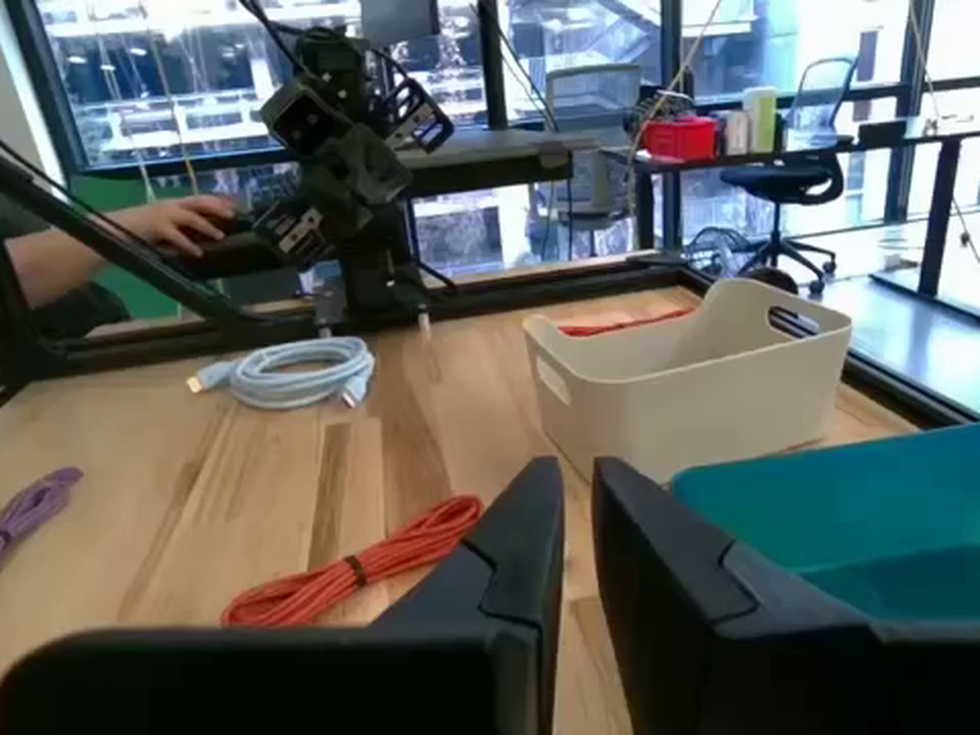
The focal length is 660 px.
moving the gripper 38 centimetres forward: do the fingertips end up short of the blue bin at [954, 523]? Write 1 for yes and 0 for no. 0
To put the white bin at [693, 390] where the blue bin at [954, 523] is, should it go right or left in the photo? right
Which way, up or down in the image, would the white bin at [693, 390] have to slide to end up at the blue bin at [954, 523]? down
